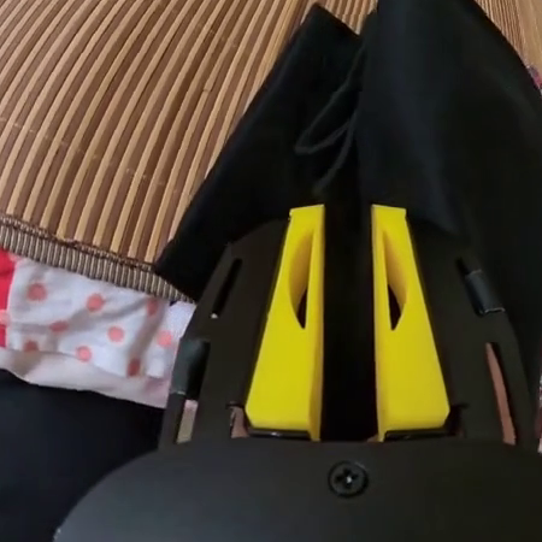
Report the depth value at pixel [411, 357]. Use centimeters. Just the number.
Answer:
6.8
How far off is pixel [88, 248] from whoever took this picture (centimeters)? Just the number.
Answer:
15.4
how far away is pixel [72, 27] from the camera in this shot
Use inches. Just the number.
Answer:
5.5
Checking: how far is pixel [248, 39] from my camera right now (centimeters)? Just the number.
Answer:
18.5
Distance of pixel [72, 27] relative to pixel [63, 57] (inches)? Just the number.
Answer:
0.8
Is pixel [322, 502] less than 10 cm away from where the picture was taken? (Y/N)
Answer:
Y
